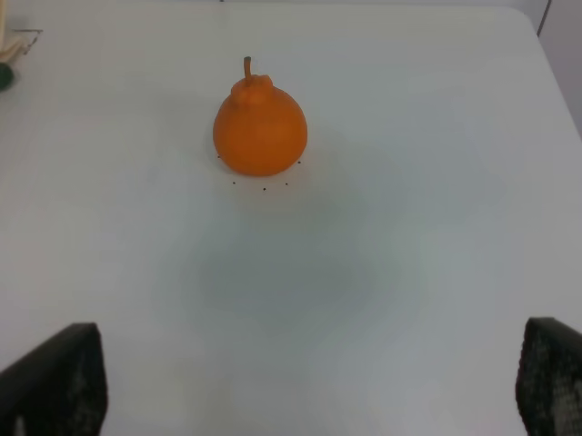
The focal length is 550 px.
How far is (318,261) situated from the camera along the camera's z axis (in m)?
0.431

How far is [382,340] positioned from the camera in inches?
15.21

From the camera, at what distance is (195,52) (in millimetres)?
629

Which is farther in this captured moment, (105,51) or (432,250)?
(105,51)

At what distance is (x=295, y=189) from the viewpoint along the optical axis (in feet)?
1.590

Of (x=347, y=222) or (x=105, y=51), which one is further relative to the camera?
(x=105, y=51)

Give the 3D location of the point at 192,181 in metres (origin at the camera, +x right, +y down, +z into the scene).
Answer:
(-0.089, -0.033, 0.492)

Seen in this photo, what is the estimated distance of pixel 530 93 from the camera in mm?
582

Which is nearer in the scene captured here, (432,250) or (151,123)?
(432,250)

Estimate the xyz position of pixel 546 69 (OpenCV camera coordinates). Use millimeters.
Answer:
(279, -164, 615)

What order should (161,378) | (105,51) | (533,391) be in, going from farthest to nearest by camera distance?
(105,51) → (161,378) → (533,391)

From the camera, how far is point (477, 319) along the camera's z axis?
0.398 meters

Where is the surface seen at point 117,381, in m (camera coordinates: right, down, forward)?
(-0.115, 0.107, 0.366)

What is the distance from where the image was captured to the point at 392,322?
396 millimetres

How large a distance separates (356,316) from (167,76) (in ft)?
1.142

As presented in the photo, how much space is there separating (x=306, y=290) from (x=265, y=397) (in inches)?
3.43

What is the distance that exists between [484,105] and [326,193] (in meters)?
0.207

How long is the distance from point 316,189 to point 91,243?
7.54 inches

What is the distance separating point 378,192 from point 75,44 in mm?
394

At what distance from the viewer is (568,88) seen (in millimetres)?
724

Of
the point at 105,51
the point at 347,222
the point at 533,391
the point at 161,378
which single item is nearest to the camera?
the point at 533,391

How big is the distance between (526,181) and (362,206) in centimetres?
15.1

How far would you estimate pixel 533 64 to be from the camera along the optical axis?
0.618 m
